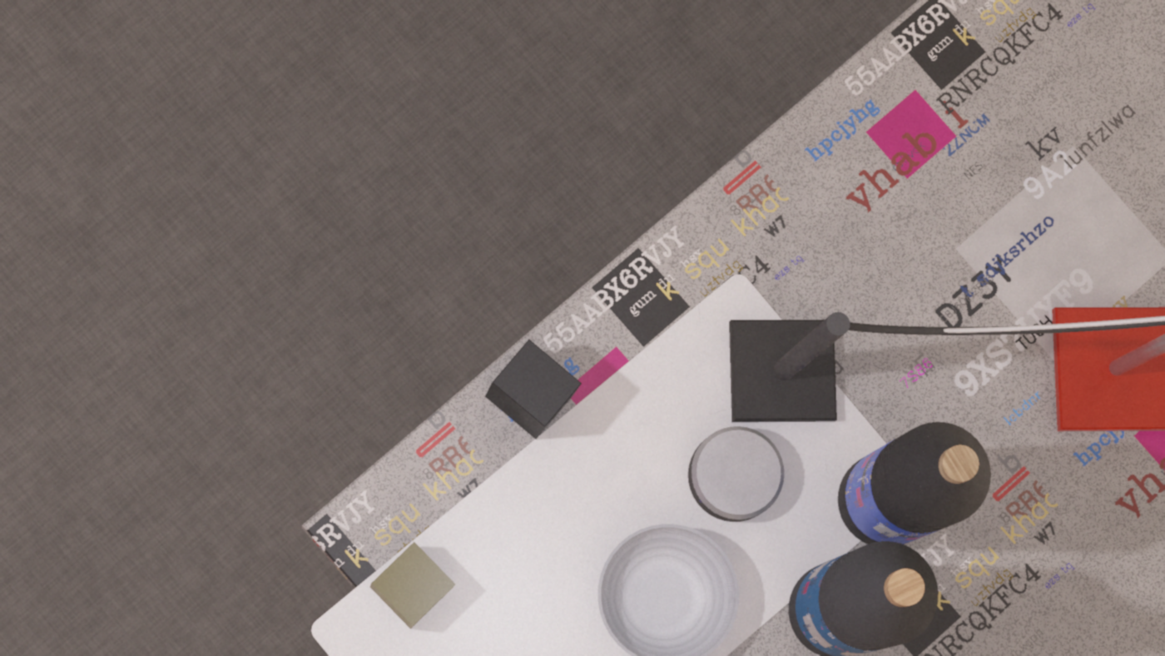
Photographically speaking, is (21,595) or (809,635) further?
(21,595)

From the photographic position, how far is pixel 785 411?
8.806ft

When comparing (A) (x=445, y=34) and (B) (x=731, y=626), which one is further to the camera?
(A) (x=445, y=34)

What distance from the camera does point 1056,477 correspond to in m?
2.717

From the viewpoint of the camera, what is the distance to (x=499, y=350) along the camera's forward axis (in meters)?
3.354

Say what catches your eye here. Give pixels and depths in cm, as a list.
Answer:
- can (736, 474): 265.0 cm
- box (532, 389): 258.2 cm

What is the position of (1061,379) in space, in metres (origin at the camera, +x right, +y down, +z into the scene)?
(0.444, 0.047, 2.715)

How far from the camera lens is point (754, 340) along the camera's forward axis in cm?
269.1

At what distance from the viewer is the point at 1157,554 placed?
2715mm

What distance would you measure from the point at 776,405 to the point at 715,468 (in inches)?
3.45

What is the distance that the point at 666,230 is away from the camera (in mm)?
2717

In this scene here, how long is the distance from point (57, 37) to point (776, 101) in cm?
83.6

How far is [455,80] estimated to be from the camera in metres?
3.398

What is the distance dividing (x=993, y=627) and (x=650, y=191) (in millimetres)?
885

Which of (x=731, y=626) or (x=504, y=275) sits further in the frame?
(x=504, y=275)

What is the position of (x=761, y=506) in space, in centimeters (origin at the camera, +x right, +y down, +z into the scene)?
(16.2, 16.1, 264.8)

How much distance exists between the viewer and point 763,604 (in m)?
2.669

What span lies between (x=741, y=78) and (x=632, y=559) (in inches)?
36.90
